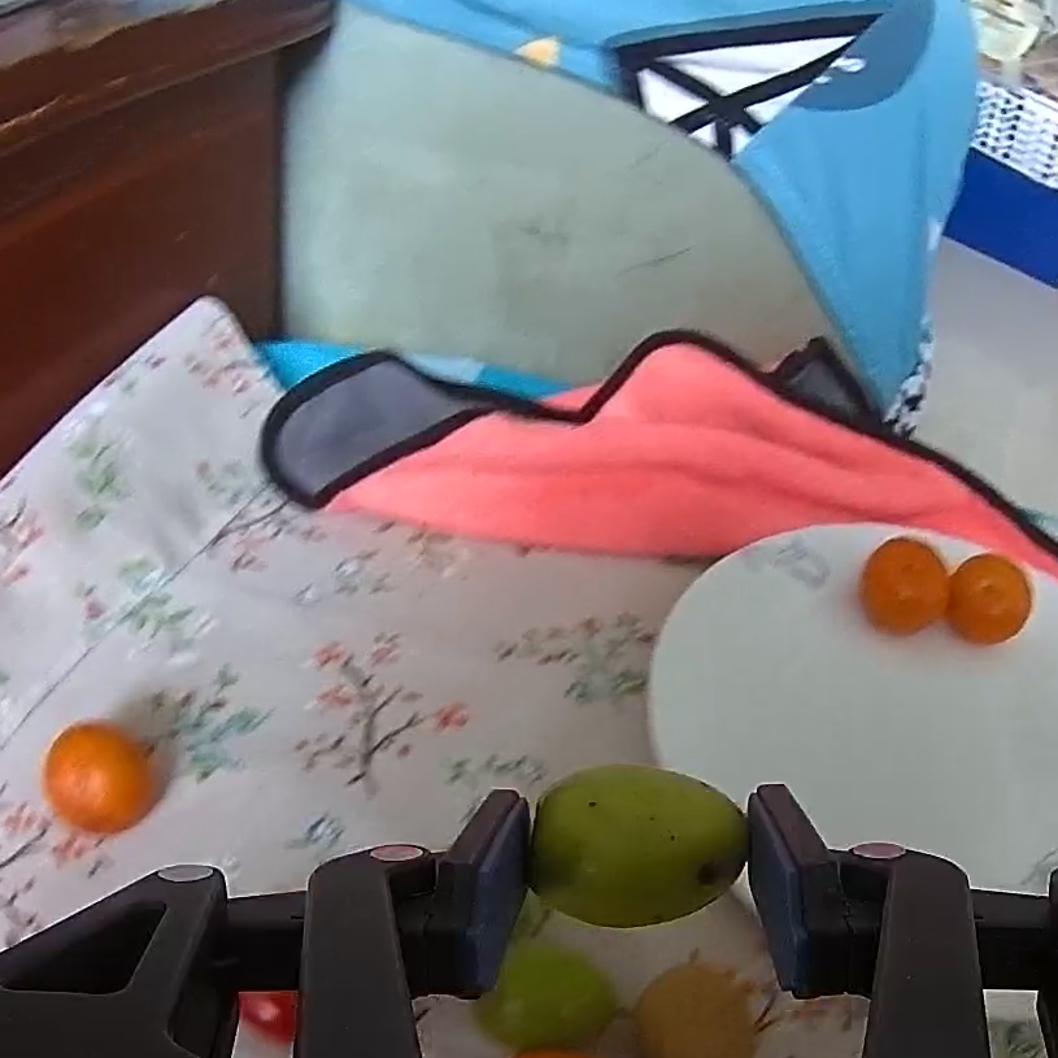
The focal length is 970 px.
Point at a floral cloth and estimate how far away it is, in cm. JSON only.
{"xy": [330, 686], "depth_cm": 28.7}
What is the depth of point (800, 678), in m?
0.317
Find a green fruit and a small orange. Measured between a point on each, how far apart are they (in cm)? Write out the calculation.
Green fruit: pixel (626, 844), depth ≈ 13.3 cm
Small orange: pixel (99, 773), depth ≈ 22.1 cm
Gap in the image plane ≈ 14.1 cm
Depth gap = 22.1 − 13.3 = 8.8 cm
Distance = √(gap in the image plane² + depth gap²) = √(14.1² + 8.8²) = 16.6 cm
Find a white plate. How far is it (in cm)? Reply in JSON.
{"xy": [993, 761], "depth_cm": 30.4}
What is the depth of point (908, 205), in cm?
38.3
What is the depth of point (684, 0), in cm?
34.5
